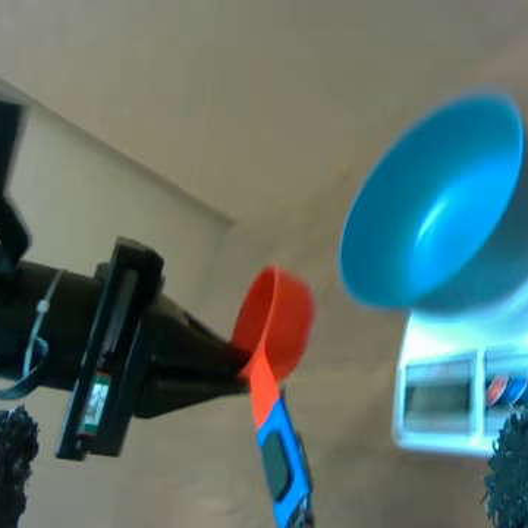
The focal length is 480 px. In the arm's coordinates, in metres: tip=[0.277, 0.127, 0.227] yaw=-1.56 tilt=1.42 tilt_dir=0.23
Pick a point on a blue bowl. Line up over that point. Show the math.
Blue bowl: pixel (451, 222)
Going straight down, the gripper lands: right of the image
Gap right in the image ~ -0.026 m
Gap up in the image ~ 0.271 m
Image right, in the arm's axes = (cos(yaw), sin(yaw)) = (cos(-1.56), sin(-1.56)) = (0.011, -1.000)
Image up, in the arm's axes = (-sin(yaw), cos(yaw)) = (1.000, 0.011)
Move = gap right * image right + gap up * image up = -0.026 * (0.011, -1.000) + 0.271 * (1.000, 0.011) = (0.271, 0.029) m
New position = tip + move = (0.277, 0.127) + (0.271, 0.029) = (0.548, 0.156) m
Distance to move = sqrt(0.271**2 + 0.029**2) = 0.273 m
Lined up already (within 0.02 m)? 0.273 >= 0.02, so no
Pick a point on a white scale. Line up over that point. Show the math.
White scale: pixel (499, 357)
Going straight down, the gripper lands: right of the image
Gap right in the image ~ -0.044 m
Gap up in the image ~ 0.152 m
Image right, in the arm's axes = (cos(yaw), sin(yaw)) = (cos(-1.56), sin(-1.56)) = (0.011, -1.000)
Image up, in the arm's axes = (-sin(yaw), cos(yaw)) = (1.000, 0.011)
Move = gap right * image right + gap up * image up = -0.044 * (0.011, -1.000) + 0.152 * (1.000, 0.011) = (0.152, 0.046) m
New position = tip + move = (0.277, 0.127) + (0.152, 0.046) = (0.429, 0.173) m
Distance to move = sqrt(0.152**2 + 0.046**2) = 0.159 m
Lined up already (within 0.02 m)? 0.159 >= 0.02, so no
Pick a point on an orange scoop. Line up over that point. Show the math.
Orange scoop: pixel (275, 320)
Going straight down, the gripper lands: right of the image
Gap right in the image ~ -0.061 m
Gap up in the image ~ 0.103 m
Image right, in the arm's axes = (cos(yaw), sin(yaw)) = (cos(-1.56), sin(-1.56)) = (0.011, -1.000)
Image up, in the arm's axes = (-sin(yaw), cos(yaw)) = (1.000, 0.011)
Move = gap right * image right + gap up * image up = -0.061 * (0.011, -1.000) + 0.103 * (1.000, 0.011) = (0.102, 0.062) m
New position = tip + move = (0.277, 0.127) + (0.102, 0.062) = (0.379, 0.189) m
Distance to move = sqrt(0.102**2 + 0.062**2) = 0.119 m
Lined up already (within 0.02 m)? 0.119 >= 0.02, so no
